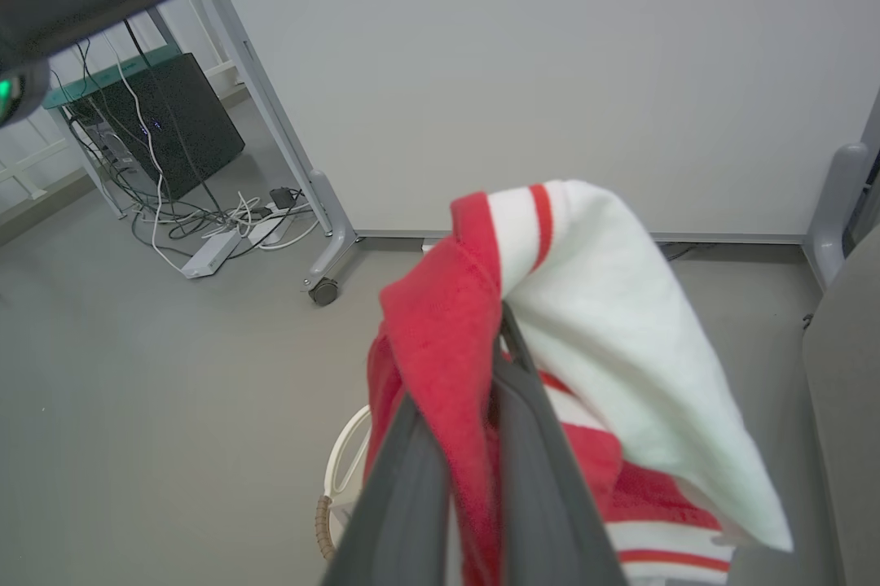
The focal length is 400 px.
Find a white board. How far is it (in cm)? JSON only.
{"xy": [683, 102], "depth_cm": 57.0}
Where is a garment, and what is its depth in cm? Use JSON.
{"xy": [549, 249], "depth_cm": 7.7}
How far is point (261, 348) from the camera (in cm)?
84.2
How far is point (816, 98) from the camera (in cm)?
51.4
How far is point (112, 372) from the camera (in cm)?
88.6
